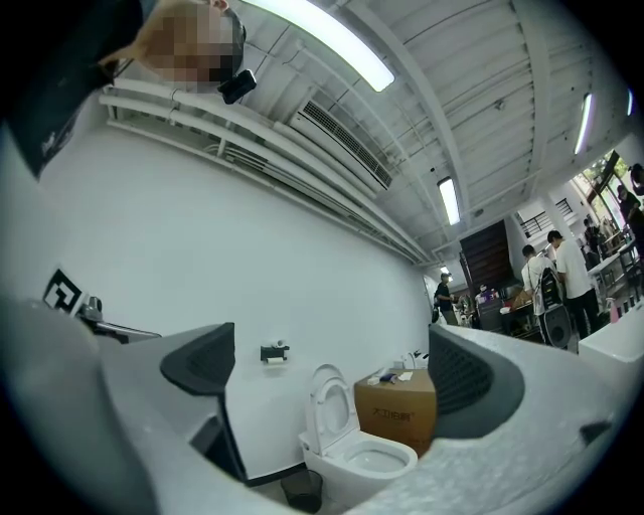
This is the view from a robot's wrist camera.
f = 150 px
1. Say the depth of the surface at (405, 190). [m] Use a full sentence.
From the lens, the surface at (405, 190) is about 2.01m away.
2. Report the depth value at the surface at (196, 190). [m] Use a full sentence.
Along the camera's viewing axis, the surface at (196, 190) is 0.96m out.
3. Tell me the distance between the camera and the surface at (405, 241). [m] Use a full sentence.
The estimated depth of the surface at (405, 241) from the camera is 2.74m.
